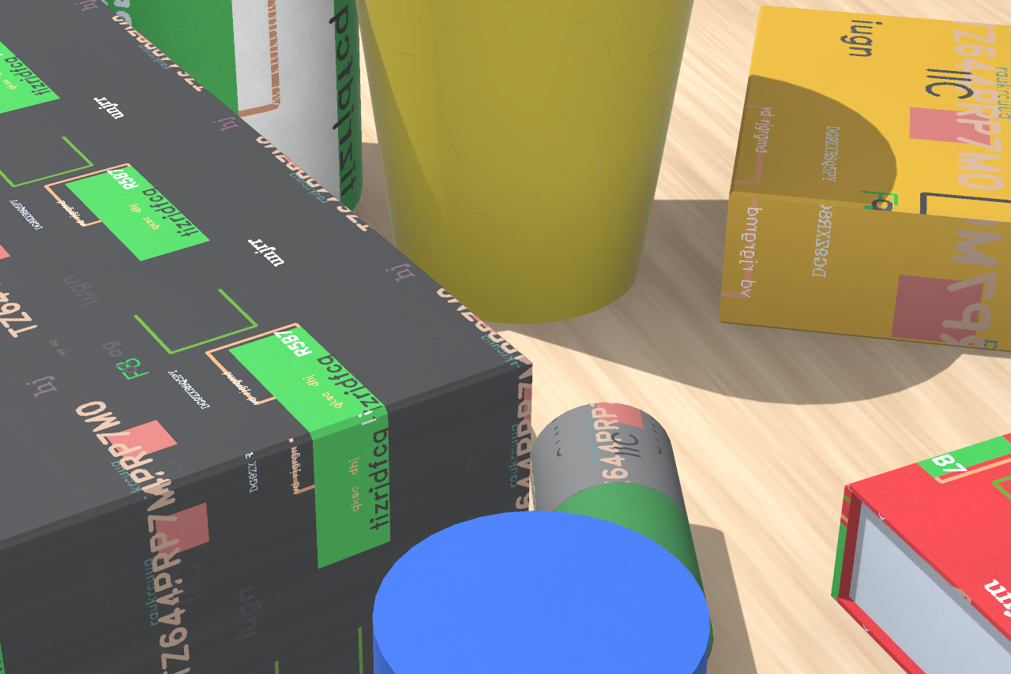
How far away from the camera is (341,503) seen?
0.27 meters

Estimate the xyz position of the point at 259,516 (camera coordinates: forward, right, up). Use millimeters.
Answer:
(267, -31, -23)

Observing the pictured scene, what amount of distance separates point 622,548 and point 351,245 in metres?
0.12

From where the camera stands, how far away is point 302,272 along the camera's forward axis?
29.9 centimetres

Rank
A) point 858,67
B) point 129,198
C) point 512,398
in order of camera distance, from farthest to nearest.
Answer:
point 858,67 > point 129,198 > point 512,398

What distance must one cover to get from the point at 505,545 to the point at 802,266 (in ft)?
0.80

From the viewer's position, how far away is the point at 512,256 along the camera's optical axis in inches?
16.89

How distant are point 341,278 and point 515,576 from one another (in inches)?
4.43

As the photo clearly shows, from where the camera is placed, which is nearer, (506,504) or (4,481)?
(4,481)

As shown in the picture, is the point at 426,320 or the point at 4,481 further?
the point at 426,320

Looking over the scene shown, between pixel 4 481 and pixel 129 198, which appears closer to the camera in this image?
pixel 4 481

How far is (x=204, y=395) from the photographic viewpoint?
273 mm

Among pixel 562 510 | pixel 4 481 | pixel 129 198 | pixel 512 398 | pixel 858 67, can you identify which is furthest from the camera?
pixel 858 67

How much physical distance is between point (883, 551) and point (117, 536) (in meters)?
0.15

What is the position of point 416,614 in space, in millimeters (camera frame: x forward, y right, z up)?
(187, -8, -25)

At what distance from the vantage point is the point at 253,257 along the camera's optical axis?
302 millimetres

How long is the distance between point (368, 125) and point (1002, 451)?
0.21m

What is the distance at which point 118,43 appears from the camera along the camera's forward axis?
14.25 inches

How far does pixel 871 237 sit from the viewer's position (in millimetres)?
424

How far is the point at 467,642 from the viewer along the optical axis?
184mm

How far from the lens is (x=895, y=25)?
1.619 ft

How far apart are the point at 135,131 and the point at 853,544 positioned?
0.14 metres

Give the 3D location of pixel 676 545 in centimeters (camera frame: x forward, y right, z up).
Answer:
(34.2, 2.8, -3.4)
